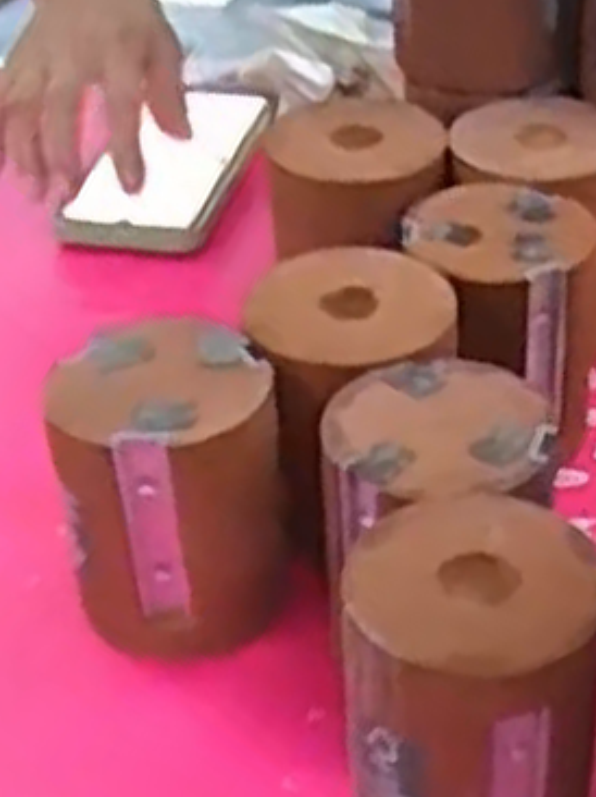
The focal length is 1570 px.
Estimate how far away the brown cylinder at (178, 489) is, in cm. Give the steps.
Edge pixels: (163, 317), (163, 660)
Physical size: about 12.6 cm
Apparent size = 660 - 317 = 343 px
Depth = focal length * physical size / apparent size = 1570 * 12.6 / 343 = 57.7 cm
